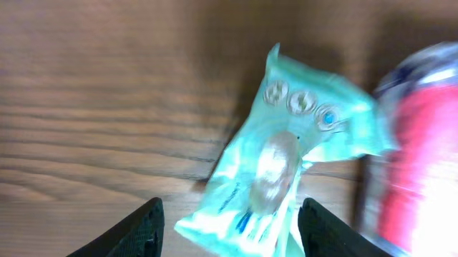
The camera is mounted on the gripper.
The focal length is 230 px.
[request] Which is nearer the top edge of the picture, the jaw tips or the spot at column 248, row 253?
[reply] the jaw tips
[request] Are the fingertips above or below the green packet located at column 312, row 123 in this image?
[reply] below
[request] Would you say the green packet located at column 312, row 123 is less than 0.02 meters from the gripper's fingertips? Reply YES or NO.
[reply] NO
